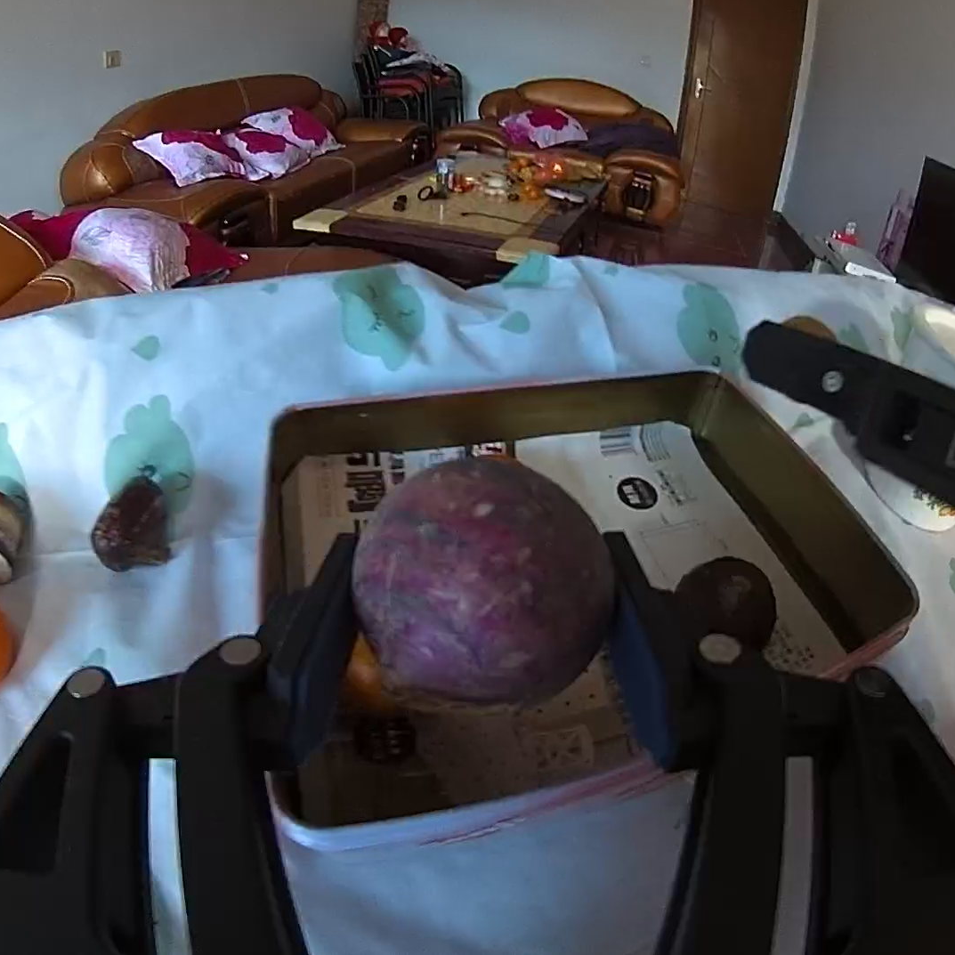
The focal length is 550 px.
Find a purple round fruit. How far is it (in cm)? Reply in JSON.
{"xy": [482, 576], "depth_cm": 8.2}
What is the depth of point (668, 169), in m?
2.928
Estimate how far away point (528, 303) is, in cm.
25.3
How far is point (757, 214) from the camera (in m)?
3.857
